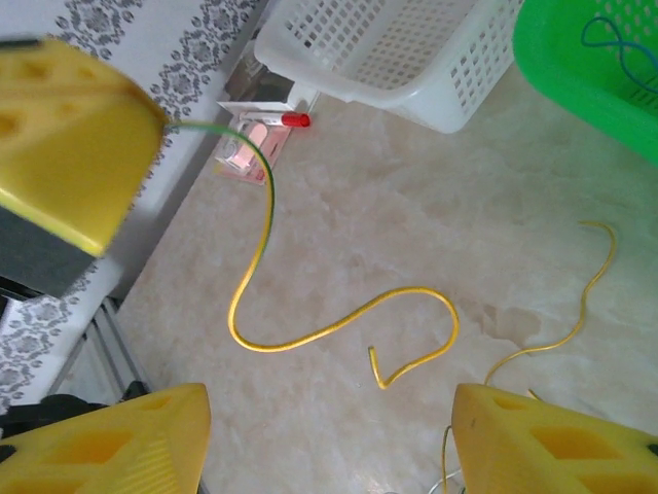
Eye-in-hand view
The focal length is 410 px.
[request] For my depth test, please say which of the surface at (59,431) and the surface at (375,20) is the farther object.
[reply] The surface at (375,20)
[request] distance camera the surface at (643,168)
[reply] Approx. 259mm
[request] How much farther from the viewer is the surface at (223,143) than the surface at (632,110)?
[reply] Approx. 396mm
[request] how far the surface at (643,168) from the surface at (119,76)
[reply] Approx. 302mm
[request] Next, the distance between the surface at (125,84) and the surface at (632,110).
[reply] Approx. 210mm
[request] What distance separates the surface at (119,76) from the camera?
[reply] Approx. 95mm
[request] I need to know: is the surface at (125,84) over 200mm from the camera?
[reply] No
[request] How far is the surface at (223,143) away from the surface at (59,431)?
[reply] Approx. 556mm
